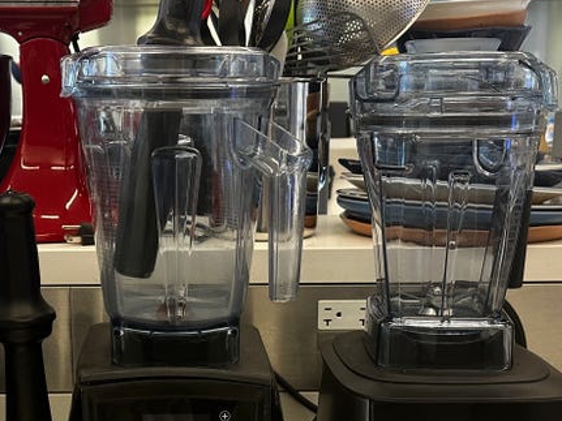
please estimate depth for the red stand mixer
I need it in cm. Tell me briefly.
Somewhere near 130.9 cm.
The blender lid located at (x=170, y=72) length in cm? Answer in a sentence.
I make the blender lid located at (x=170, y=72) about 17.9 cm.
